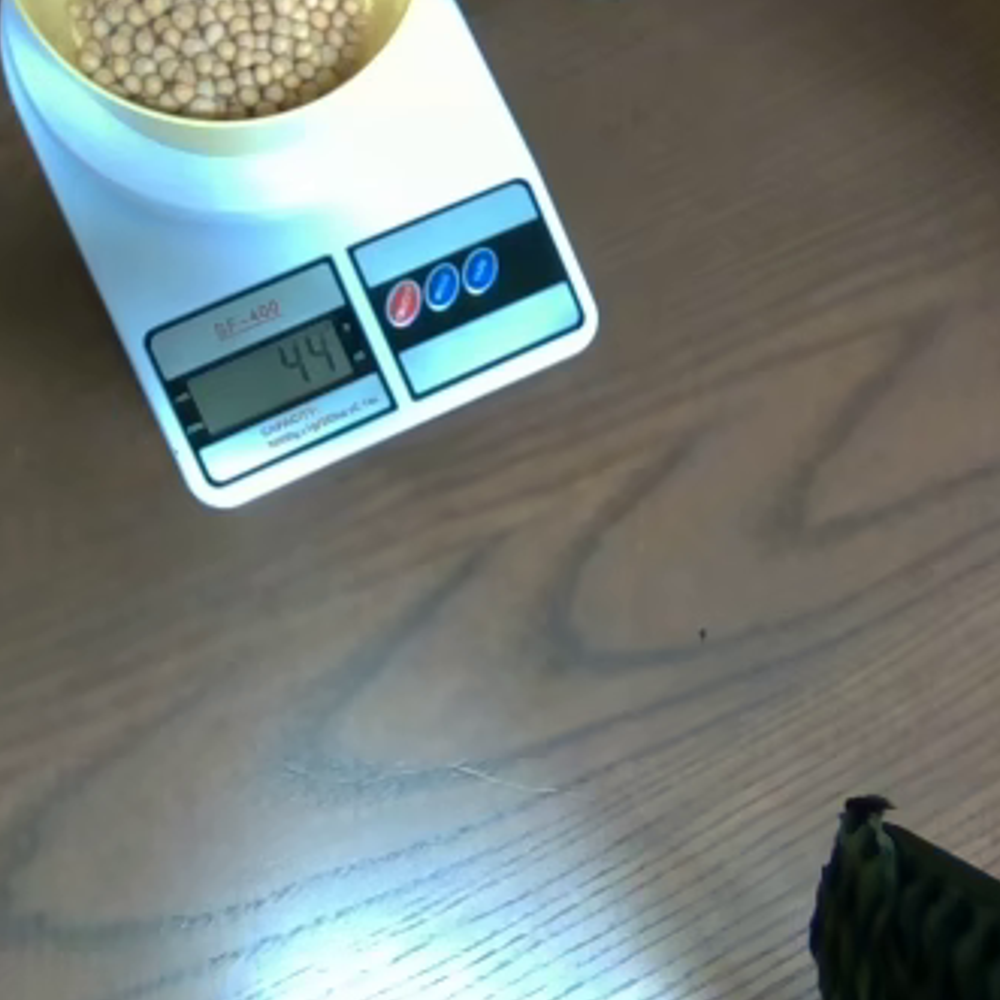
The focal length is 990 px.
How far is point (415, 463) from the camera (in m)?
0.342
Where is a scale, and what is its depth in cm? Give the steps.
Position in the image: (336, 273)
Edge pixels: (89, 264), (494, 81)
Size in pixels = √((494 - 89)² + (264 - 81)²) = 444 px
Real size ≈ 15.0 cm
Depth = focal length · real size / size in pixels = 990 · 15.0 / 444 = 33.4 cm
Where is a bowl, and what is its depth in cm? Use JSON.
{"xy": [194, 134], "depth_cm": 26.9}
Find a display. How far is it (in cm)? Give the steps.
Position in the image: (288, 367)
Edge pixels: (197, 410), (343, 344)
Size in pixels = √((343 - 197)² + (410 - 344)²) = 160 px
Real size ≈ 5.3 cm
Depth = focal length · real size / size in pixels = 990 · 5.3 / 160 = 32.8 cm
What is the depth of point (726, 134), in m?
0.367
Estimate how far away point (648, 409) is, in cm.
35.3
